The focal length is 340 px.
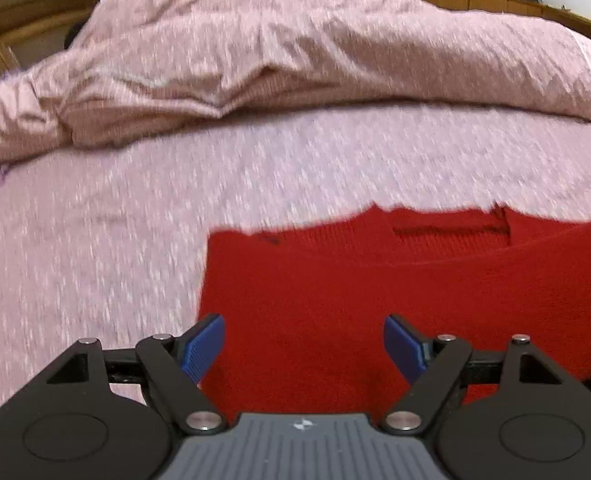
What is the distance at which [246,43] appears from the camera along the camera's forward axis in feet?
1.634

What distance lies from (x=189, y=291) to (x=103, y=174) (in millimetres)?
304

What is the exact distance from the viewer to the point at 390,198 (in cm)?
35.4

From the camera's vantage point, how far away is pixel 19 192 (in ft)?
1.458

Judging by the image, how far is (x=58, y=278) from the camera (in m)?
0.289

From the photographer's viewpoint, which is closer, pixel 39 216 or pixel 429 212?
pixel 429 212

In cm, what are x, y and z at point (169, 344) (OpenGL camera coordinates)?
(-4.1, -3.4, -10.1)

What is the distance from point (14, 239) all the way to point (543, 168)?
75.2 centimetres

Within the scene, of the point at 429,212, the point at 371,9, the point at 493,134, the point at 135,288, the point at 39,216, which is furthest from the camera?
the point at 371,9

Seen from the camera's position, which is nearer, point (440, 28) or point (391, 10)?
point (440, 28)

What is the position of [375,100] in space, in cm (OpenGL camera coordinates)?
(14.0, 24.6, -55.1)

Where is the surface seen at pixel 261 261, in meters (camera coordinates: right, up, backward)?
(-0.024, -0.015, -0.240)

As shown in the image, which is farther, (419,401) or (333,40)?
(333,40)

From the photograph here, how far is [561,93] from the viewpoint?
0.487 m

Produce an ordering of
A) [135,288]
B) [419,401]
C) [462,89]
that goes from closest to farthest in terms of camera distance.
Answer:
[419,401], [135,288], [462,89]

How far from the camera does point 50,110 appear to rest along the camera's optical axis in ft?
1.708

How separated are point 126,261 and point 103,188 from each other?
0.586ft

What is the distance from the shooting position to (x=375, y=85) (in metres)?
0.511

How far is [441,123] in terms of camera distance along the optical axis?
483 mm

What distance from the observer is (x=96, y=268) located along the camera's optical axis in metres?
0.297

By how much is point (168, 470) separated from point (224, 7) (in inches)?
38.90

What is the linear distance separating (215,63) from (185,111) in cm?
9.8

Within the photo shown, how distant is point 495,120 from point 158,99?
0.577m
